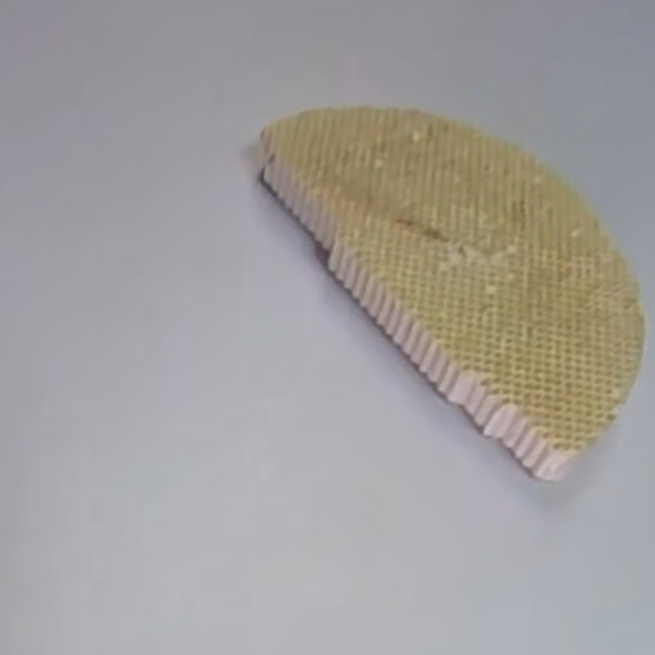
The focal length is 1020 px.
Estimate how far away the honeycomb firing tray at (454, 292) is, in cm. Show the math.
Endpoints: (286, 117), (586, 449)
Real size ≈ 7.7 cm
Size in the image = sqrt((586 - 286)^2 + (449 - 117)^2) = 447 px
Distance from the camera = focal length * real size / size in the image = 1020 * 7.7 / 447 = 17.6 cm
